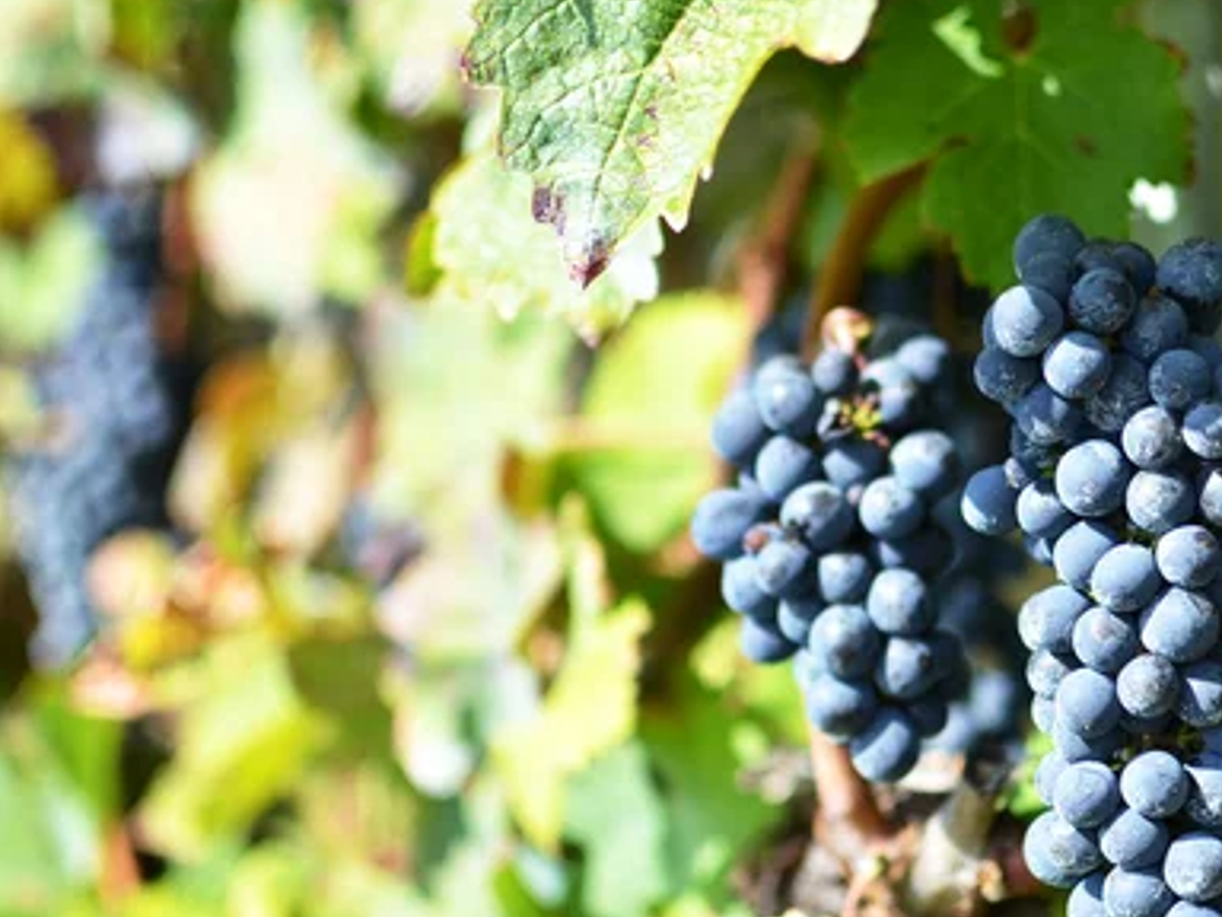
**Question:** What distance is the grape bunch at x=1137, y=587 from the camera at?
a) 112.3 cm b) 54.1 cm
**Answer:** b)

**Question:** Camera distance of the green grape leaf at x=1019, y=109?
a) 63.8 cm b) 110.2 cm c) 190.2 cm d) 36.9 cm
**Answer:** a)

